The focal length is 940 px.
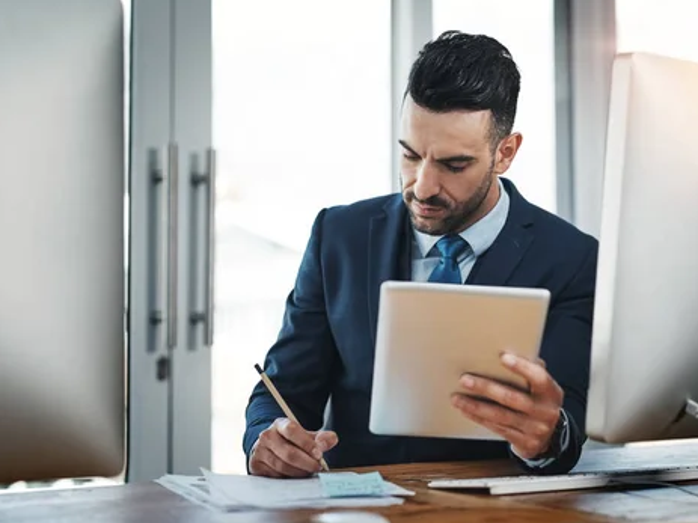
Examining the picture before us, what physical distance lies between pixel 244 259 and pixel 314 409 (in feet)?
2.46

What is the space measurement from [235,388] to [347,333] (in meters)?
0.72

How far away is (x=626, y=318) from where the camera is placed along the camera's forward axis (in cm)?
102

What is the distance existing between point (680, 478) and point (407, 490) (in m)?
0.39

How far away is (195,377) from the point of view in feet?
7.73

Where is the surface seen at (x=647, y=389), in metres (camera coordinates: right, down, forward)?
(0.33, 0.14, 1.05)

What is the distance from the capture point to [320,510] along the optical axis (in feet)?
3.49

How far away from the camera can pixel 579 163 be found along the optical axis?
332 centimetres

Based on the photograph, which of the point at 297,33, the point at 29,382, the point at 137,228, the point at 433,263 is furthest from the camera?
the point at 297,33

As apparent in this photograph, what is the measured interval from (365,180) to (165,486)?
1.69m

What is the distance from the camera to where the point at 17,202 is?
2.70 feet

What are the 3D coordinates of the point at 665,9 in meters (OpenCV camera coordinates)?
(1.16, -0.92, 3.45)

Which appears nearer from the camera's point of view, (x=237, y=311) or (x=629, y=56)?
(x=629, y=56)

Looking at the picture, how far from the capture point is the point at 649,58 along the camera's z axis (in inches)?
40.7

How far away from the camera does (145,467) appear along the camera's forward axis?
2.30 m

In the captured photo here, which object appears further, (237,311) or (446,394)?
(237,311)

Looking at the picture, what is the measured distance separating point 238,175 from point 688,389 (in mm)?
1652

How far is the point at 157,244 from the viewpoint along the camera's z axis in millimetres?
2307

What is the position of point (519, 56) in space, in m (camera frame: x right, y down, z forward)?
(0.60, -0.72, 3.31)

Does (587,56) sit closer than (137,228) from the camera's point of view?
No

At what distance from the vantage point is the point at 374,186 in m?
2.86

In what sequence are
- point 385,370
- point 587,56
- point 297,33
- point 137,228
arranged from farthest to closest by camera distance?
point 587,56, point 297,33, point 137,228, point 385,370

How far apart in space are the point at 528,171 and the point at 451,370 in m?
2.18
